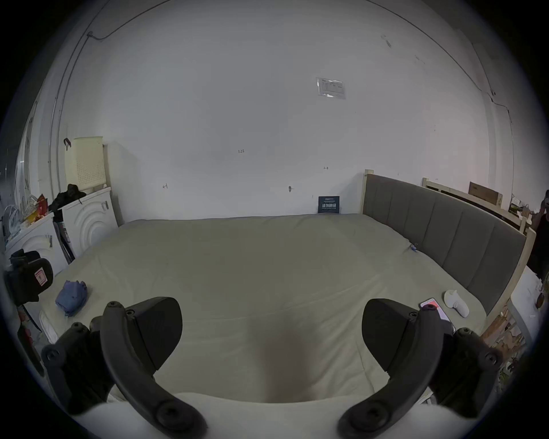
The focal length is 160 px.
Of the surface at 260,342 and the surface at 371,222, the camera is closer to the surface at 260,342.
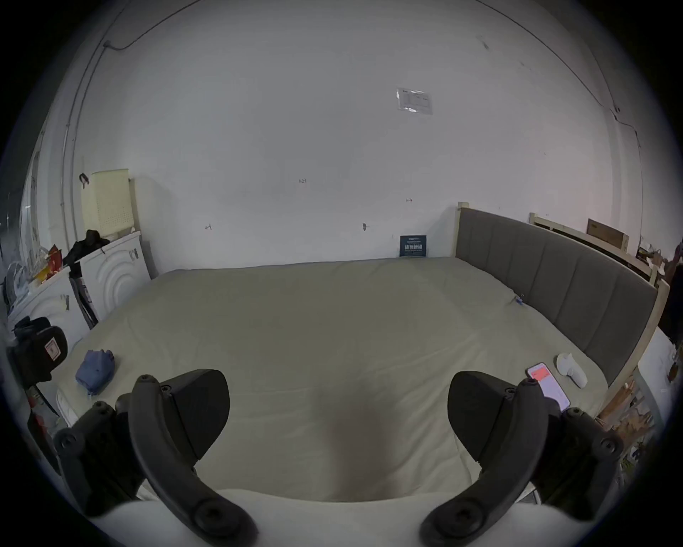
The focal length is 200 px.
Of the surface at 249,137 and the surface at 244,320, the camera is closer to the surface at 244,320.
